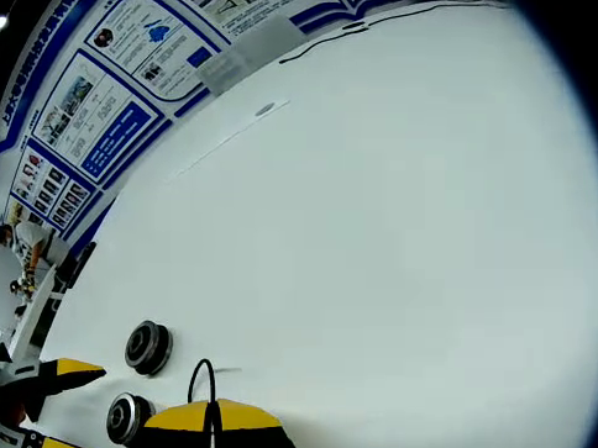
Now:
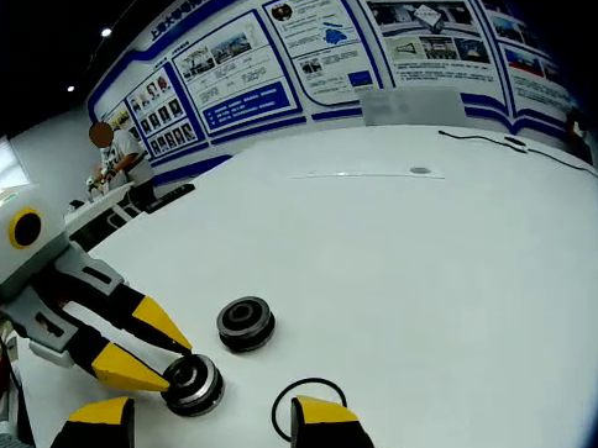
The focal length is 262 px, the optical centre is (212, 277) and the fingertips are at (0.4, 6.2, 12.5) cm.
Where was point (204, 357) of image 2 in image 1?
[123, 394]
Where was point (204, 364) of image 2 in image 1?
[125, 399]
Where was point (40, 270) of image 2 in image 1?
out of view
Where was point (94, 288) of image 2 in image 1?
[28, 378]
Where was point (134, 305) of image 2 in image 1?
[55, 369]
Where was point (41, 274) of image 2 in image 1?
out of view
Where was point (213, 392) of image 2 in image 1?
[141, 417]
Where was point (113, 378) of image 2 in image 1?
out of view
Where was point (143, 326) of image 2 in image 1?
[69, 376]
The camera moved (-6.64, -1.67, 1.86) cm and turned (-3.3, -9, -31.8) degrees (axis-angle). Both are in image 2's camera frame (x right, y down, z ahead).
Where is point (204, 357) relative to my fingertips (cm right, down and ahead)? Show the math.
Same point in image 1: (123, 394)
Lens distortion: too large to triangulate
Depth by eye ≈ 16.9 cm
Right of the camera = (x - centre x) · depth / focal length = (204 - 212) · 16.9 / 262 = -0.5 cm
Down from the camera = (y - centre y) · depth / focal length = (357 - 277) · 16.9 / 262 = 5.2 cm
Offset = (right, down, depth) - fingertips = (-0.5, 5.2, 16.9) - (0.4, 6.2, 12.5) = (-0.9, -1.0, 4.4) cm
Between the fingers? no
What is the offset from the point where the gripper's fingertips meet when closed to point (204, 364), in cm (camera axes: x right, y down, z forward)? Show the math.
Same point in image 1: (125, 399)
Lens distortion: too large to triangulate
Depth by eye ≈ 16.4 cm
Right of the camera ≈ -0.5 cm
Down from the camera ≈ 5.7 cm
Offset = (right, down, depth) - fingertips = (-0.5, 5.7, 16.4) - (0.4, 6.2, 12.5) = (-0.9, -0.5, 3.9) cm
Between the fingers? no
